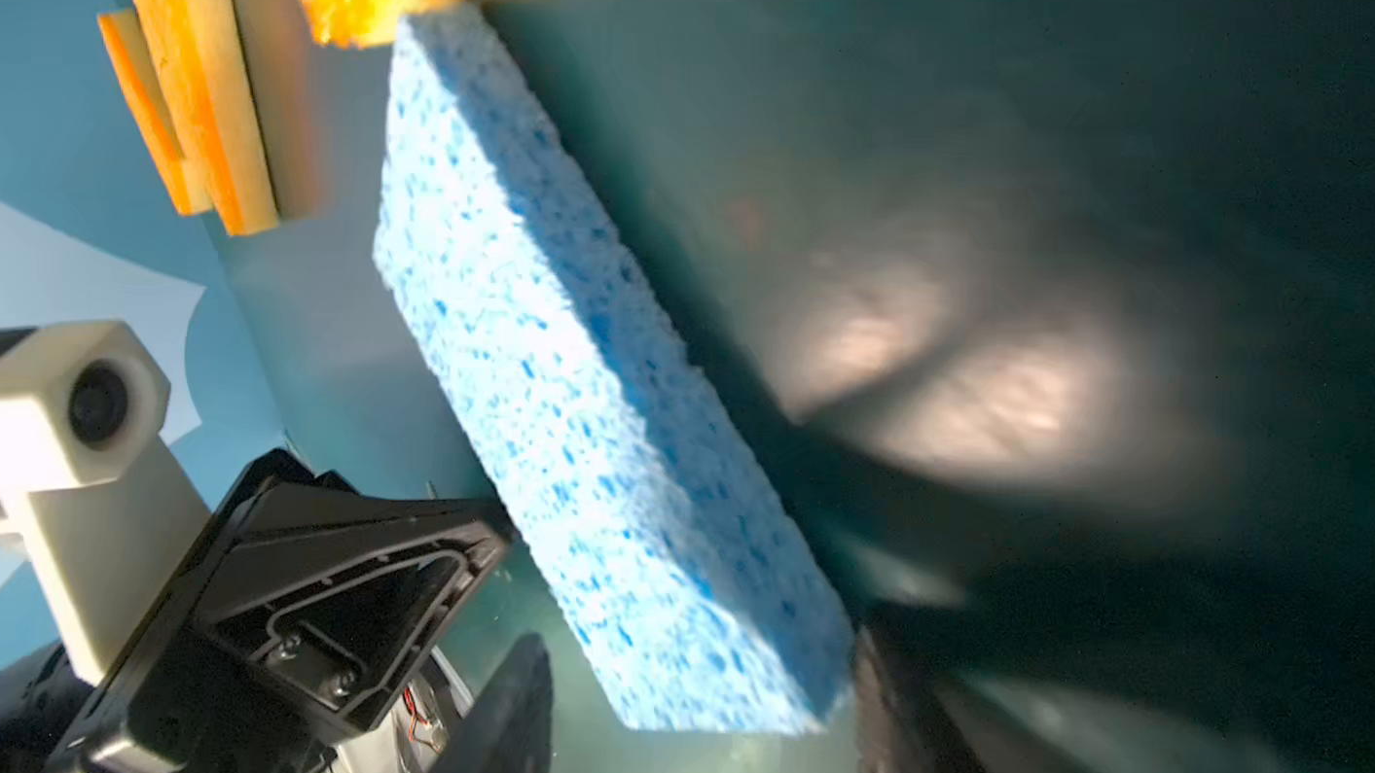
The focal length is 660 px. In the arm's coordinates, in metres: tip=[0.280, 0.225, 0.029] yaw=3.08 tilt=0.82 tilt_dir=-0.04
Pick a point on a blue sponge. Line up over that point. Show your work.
Blue sponge: at (695, 597)
Going straight down, the gripper lands at: (711, 637)
Gap right in the image ~ -0.004 m
Gap up in the image ~ 0.005 m
Image right, in the arm's axes = (cos(yaw), sin(yaw)) = (cos(3.08), sin(3.08)) = (-0.998, 0.062)
Image up, in the arm's axes = (-sin(yaw), cos(yaw)) = (-0.062, -0.998)
Move = gap right * image right + gap up * image up = -0.004 * (-0.998, 0.062) + 0.005 * (-0.062, -0.998) = (0.004, -0.005) m
New position = tip + move = (0.280, 0.225) + (0.004, -0.005) = (0.284, 0.220) m
Distance to move = sqrt(0.004**2 + (-0.005)**2) = 0.006 m
Lined up to begin with (within 0.02 m)? 0.006 < 0.02, so yes
